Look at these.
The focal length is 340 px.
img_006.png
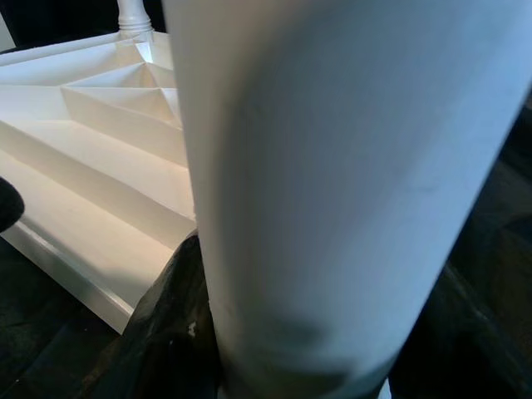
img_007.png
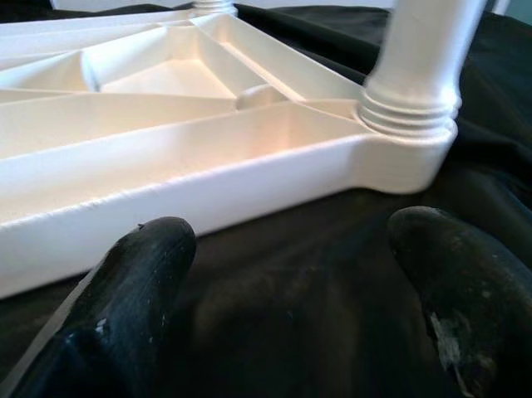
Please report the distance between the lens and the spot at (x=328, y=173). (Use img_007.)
16.1cm.
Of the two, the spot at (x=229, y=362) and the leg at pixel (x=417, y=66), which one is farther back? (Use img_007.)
The leg at pixel (x=417, y=66).
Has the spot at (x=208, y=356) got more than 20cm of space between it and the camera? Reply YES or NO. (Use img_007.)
NO.
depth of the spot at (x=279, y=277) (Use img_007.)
13.1cm.
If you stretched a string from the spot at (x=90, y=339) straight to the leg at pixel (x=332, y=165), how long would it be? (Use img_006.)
14.5cm.
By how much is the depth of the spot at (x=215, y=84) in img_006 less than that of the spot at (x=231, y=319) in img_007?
7.2cm.
